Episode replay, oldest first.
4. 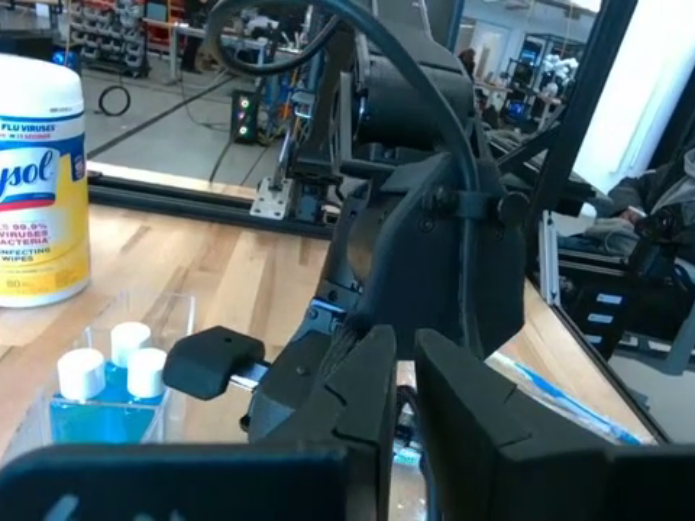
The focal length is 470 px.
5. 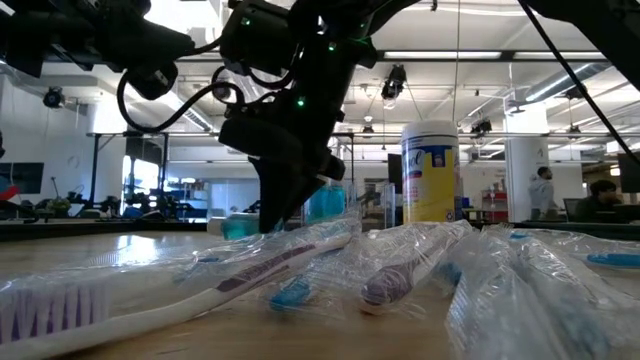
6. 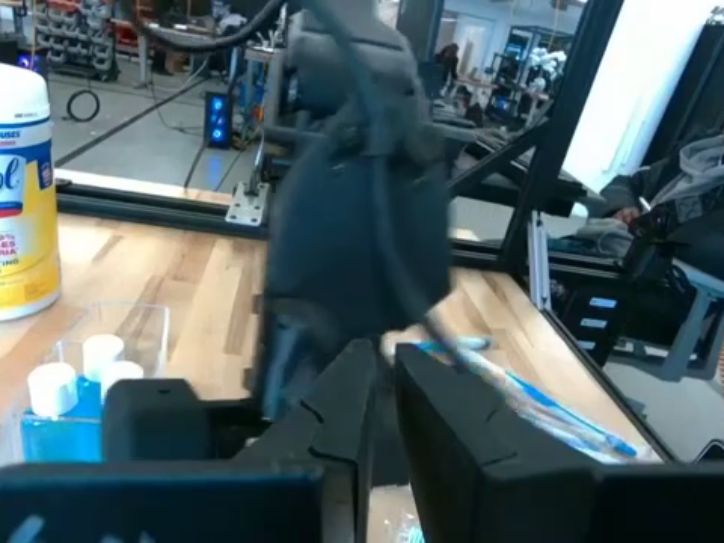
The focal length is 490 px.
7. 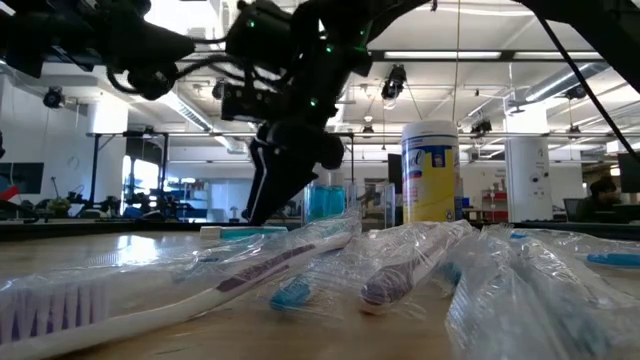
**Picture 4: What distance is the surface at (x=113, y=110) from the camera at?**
4.1m

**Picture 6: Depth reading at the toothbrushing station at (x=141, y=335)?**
0.5m

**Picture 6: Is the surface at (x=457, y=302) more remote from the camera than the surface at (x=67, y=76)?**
No

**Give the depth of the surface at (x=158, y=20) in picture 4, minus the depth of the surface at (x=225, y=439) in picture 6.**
4.5m

